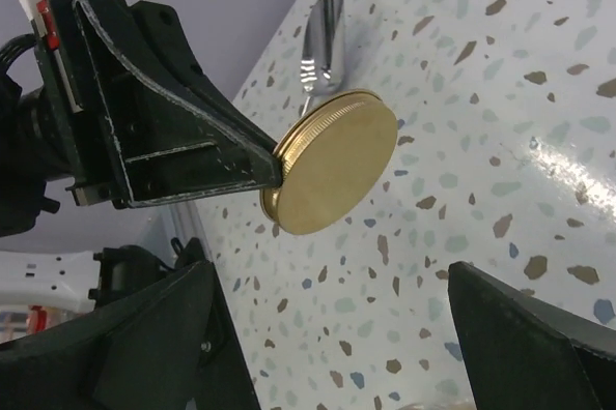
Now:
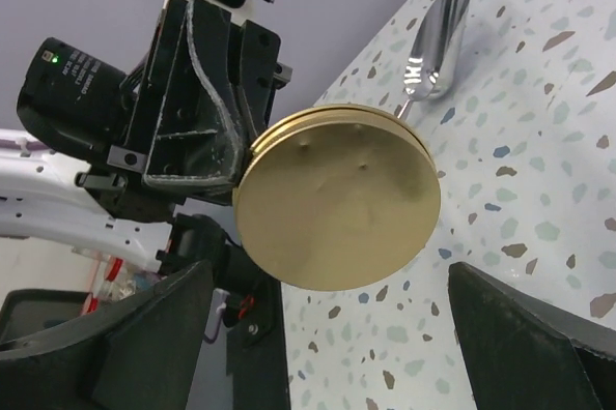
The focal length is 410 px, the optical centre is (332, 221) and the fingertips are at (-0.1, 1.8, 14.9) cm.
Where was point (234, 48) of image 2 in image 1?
[150, 41]
